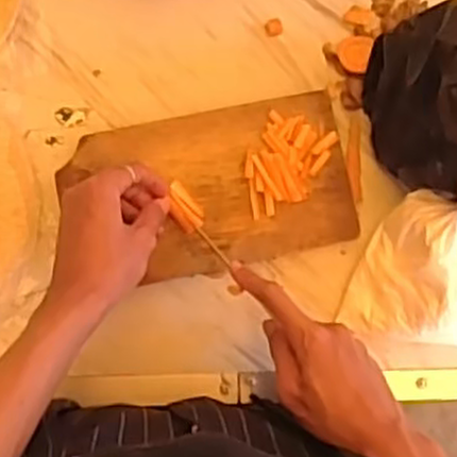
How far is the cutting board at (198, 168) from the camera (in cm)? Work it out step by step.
Edge pixels: (58, 197), (339, 142)
Actual size ≈ 24.4 cm
Size in the image = sqrt((339 - 58)^2 + (197 - 142)^2) = 286 px
Focal length ≈ 800 px
Depth = focal length * actual size / size in the image = 800 * 24.4 / 286 = 68.3 cm
